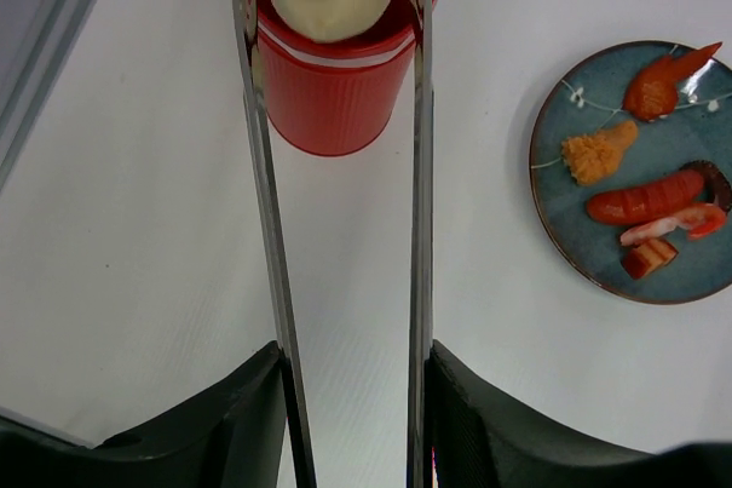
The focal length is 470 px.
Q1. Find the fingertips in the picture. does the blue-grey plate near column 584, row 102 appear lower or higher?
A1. Higher.

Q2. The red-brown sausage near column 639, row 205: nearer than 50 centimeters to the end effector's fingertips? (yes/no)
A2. Yes.

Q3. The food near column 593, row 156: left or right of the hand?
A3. Right.

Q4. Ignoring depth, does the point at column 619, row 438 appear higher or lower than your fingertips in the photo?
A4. Lower.

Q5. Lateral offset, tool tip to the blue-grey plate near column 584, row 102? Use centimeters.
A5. 18.6 centimeters right.

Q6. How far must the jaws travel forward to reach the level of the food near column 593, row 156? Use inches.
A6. ~8.8 inches.

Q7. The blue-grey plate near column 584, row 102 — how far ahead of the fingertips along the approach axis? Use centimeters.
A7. ~28.3 centimeters.

